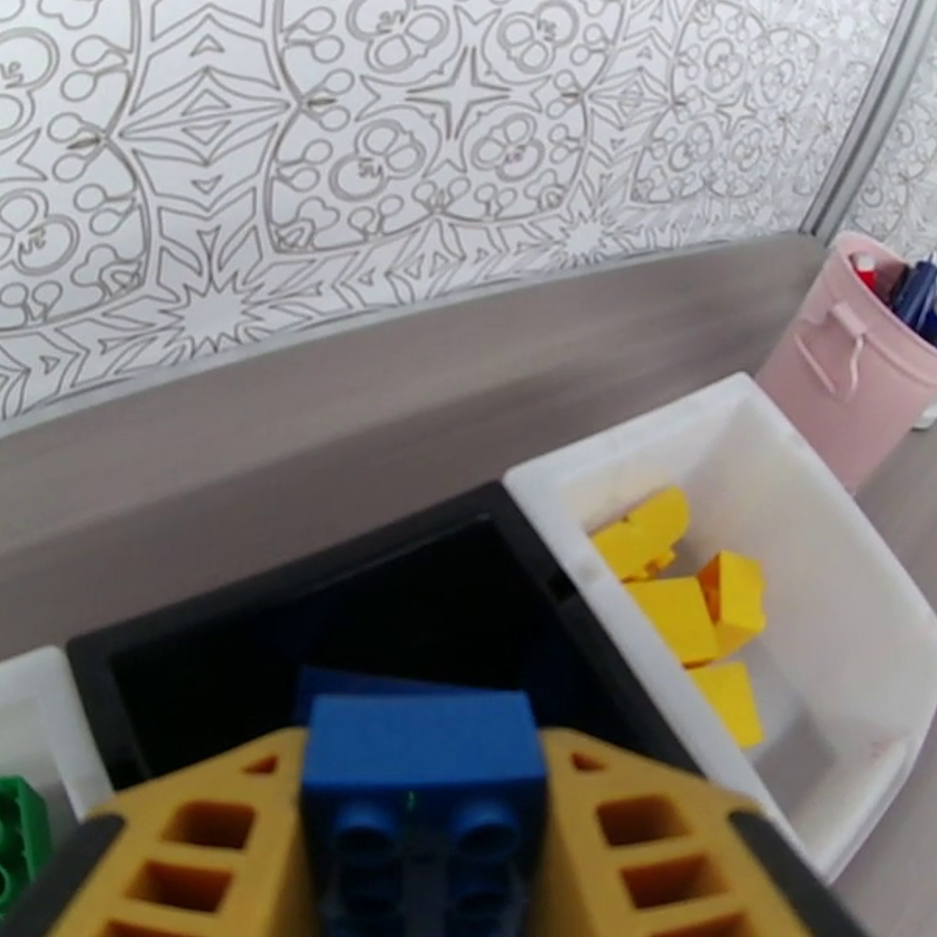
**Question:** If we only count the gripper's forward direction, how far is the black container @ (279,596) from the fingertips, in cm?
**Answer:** 5.4 cm.

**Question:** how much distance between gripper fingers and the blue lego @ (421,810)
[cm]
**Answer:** 1.9 cm.

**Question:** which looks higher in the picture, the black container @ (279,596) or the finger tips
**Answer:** The black container @ (279,596).

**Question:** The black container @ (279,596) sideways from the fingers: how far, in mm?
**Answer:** Left: 33 mm.

